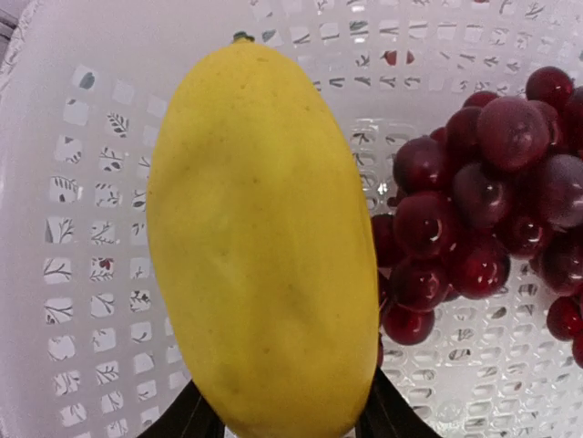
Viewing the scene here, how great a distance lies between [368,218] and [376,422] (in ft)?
0.167

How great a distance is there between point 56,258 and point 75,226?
1.0 cm

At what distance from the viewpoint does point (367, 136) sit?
0.441 feet

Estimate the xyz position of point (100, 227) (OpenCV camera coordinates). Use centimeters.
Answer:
(-5.4, 0.4, 7.7)

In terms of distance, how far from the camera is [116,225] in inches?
3.25

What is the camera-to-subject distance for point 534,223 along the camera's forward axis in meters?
0.067

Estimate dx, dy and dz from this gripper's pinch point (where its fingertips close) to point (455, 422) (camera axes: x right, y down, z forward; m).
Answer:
(0.080, 0.048, 0.019)

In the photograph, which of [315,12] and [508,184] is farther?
[315,12]

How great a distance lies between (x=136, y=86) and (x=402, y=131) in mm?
110

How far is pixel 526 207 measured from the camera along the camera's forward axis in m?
0.068

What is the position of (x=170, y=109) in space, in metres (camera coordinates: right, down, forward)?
(-0.027, -0.024, 0.065)

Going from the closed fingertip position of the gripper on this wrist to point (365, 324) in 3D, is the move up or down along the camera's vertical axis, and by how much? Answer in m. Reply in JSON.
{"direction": "up", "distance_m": 0.029}

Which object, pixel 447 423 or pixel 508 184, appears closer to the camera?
pixel 508 184

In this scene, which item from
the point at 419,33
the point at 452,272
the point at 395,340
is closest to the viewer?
the point at 452,272

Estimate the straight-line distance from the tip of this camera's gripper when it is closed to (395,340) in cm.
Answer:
4.2

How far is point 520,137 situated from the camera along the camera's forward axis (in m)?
0.060

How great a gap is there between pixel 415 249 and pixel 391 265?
0.019 m

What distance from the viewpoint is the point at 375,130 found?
0.439 ft

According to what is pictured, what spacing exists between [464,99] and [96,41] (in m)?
0.151

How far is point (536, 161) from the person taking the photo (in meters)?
0.060

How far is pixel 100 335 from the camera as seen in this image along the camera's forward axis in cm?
7.4

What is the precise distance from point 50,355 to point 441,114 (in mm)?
171

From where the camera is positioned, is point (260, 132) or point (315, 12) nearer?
point (260, 132)

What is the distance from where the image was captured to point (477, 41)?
127 millimetres

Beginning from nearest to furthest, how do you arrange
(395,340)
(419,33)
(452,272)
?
(452,272) < (395,340) < (419,33)

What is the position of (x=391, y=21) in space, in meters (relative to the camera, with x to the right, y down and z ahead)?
(0.055, -0.104, 0.139)

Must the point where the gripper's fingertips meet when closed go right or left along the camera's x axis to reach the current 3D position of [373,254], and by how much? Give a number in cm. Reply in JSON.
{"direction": "right", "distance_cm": 1.9}
